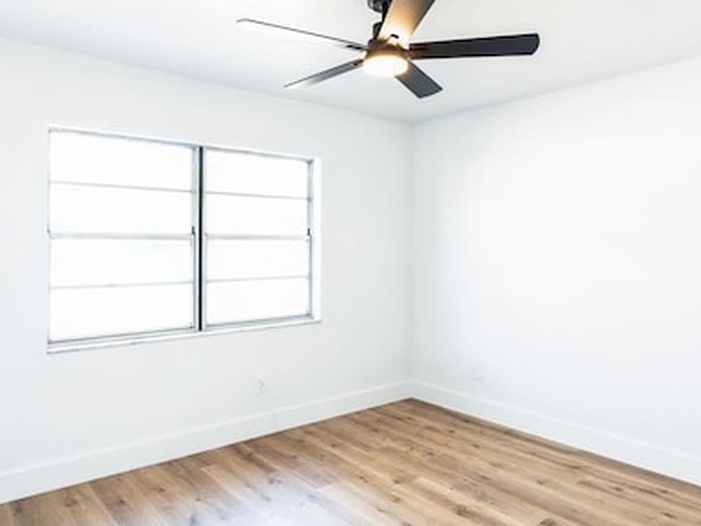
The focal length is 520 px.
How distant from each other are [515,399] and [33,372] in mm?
3319

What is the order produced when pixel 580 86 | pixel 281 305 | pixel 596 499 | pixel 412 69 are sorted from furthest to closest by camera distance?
pixel 281 305
pixel 580 86
pixel 596 499
pixel 412 69

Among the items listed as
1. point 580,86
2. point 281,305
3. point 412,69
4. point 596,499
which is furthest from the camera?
point 281,305

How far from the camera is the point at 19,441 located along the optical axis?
3017 mm

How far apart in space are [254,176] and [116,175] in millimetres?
1013

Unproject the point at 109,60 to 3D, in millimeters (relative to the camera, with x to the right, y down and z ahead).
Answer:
(-1491, -1258, 3239)

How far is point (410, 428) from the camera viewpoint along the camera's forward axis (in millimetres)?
4102

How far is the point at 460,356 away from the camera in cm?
452

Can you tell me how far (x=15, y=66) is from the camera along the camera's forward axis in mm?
2942

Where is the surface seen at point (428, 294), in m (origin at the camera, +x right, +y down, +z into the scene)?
(0.73, 0.29, 4.82)

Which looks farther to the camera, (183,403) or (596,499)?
(183,403)

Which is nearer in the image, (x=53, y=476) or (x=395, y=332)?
(x=53, y=476)

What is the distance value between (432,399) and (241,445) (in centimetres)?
180

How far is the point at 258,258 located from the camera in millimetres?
4135

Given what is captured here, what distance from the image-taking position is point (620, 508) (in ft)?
9.27

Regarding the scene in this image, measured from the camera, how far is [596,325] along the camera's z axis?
11.8ft

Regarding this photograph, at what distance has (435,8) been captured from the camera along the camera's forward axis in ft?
8.01

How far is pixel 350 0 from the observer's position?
241 cm

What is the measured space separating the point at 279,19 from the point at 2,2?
4.27ft

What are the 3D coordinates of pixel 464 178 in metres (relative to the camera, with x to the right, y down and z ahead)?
(1.00, -0.73, 4.46)

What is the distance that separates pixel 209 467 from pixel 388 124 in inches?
124

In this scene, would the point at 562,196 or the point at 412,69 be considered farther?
the point at 562,196

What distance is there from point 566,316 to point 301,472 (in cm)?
215
